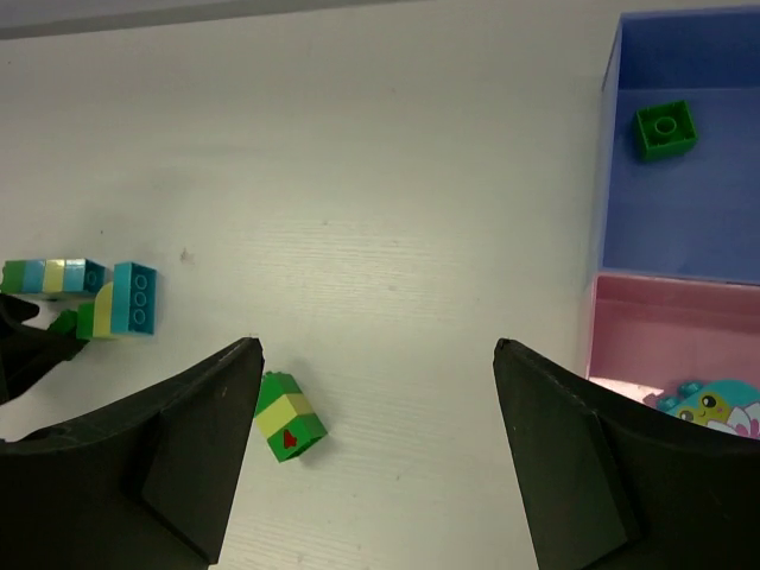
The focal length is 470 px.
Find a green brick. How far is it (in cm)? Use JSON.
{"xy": [304, 428], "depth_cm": 33.5}
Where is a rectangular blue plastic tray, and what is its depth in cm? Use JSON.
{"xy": [679, 216], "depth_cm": 32.1}
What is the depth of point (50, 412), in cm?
44.0
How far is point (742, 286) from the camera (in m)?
0.24
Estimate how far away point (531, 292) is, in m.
0.34
